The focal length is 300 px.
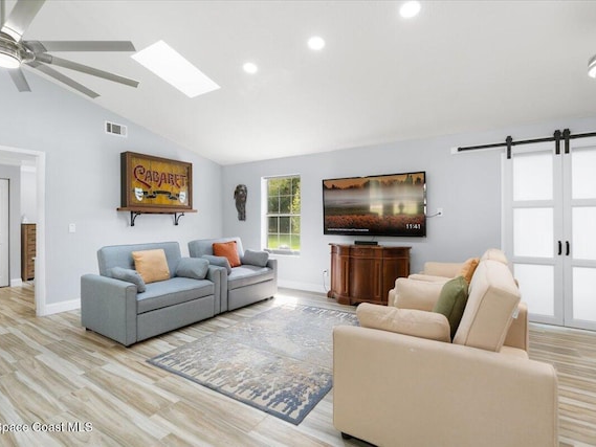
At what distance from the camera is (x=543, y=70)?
114 inches

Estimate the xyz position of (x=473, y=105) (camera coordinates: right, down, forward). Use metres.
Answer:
(1.98, -1.34, 3.49)

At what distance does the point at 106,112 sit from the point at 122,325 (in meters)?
3.32

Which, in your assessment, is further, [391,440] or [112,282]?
[112,282]

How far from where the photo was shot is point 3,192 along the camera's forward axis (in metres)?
5.36

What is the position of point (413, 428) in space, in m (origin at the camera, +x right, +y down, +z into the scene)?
(0.56, 1.00, 1.49)

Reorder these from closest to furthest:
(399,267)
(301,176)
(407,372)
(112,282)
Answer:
1. (407,372)
2. (112,282)
3. (399,267)
4. (301,176)

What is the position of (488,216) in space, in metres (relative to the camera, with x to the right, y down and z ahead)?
(2.44, -0.09, 3.97)

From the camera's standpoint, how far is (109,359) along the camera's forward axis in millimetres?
2612

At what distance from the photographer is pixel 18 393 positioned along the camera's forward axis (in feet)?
6.83

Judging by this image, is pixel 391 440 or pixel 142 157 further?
pixel 142 157

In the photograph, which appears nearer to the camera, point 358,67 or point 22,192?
point 358,67

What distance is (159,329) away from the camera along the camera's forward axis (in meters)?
3.09

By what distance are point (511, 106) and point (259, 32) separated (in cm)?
287

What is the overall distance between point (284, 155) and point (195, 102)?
6.28ft

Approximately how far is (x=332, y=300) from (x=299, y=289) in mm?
902

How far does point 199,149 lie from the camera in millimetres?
5571

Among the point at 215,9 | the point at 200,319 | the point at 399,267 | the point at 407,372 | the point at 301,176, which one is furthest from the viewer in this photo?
the point at 301,176

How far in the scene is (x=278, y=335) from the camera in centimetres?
323

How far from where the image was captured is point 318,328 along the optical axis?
347 centimetres

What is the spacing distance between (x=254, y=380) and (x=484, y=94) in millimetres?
3624

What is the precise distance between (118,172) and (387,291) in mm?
4412

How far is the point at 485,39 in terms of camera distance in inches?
101
